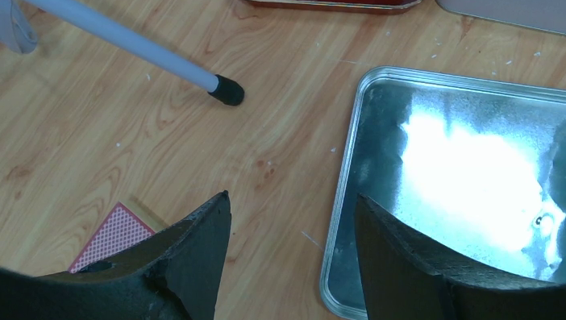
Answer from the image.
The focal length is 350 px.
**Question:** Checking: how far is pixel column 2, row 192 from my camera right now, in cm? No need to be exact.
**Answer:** 32 centimetres

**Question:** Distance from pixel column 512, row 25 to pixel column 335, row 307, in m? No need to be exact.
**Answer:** 0.25 metres

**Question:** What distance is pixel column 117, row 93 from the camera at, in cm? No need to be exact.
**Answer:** 31 centimetres

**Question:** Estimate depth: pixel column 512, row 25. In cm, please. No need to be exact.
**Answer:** 26 centimetres

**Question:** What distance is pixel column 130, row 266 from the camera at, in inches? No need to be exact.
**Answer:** 3 inches

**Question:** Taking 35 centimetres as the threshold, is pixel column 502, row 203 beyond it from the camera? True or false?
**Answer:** False

